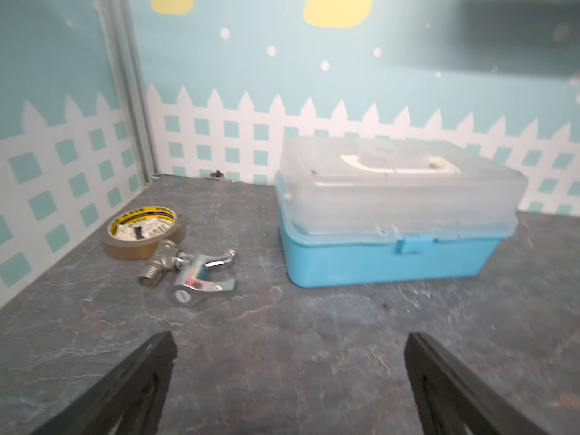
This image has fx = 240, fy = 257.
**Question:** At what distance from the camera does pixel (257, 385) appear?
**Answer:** About 19.7 cm

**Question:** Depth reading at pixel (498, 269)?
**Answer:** About 33.8 cm

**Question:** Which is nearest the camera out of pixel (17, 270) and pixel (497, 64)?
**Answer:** Pixel (17, 270)

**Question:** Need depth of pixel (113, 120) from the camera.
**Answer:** About 41.7 cm

